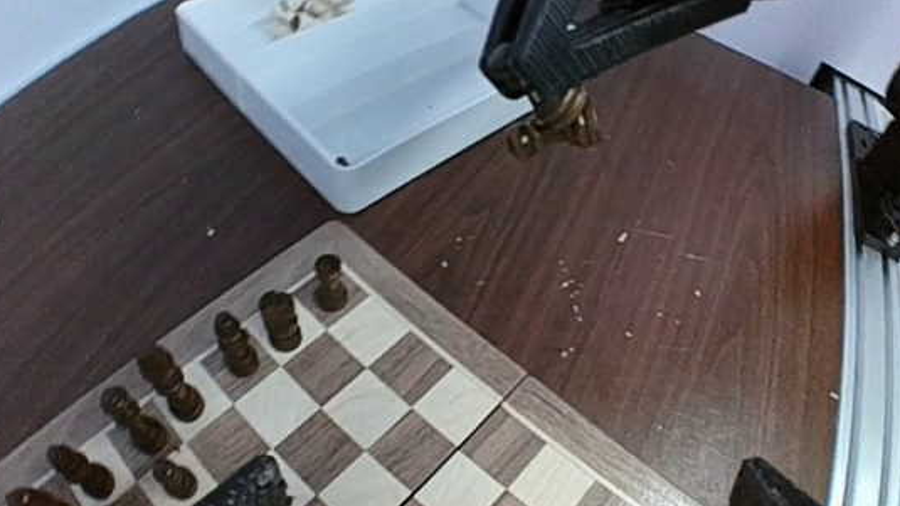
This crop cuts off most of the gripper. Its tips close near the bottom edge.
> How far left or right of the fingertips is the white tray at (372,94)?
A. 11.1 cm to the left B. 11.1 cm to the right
A.
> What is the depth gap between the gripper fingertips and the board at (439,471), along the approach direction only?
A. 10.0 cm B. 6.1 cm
A.
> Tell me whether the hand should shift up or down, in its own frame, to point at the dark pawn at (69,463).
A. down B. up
A.
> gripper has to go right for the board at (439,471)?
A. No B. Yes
A.
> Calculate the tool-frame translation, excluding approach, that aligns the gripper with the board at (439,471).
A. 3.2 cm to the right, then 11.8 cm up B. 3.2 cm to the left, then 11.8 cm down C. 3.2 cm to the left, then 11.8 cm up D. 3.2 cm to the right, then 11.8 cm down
B.
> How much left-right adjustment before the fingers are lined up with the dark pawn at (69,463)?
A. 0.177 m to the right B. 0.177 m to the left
B.
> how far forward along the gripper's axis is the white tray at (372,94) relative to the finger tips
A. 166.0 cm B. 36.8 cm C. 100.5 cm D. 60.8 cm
B.
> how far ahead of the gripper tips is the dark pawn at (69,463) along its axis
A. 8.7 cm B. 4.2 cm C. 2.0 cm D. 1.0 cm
B.
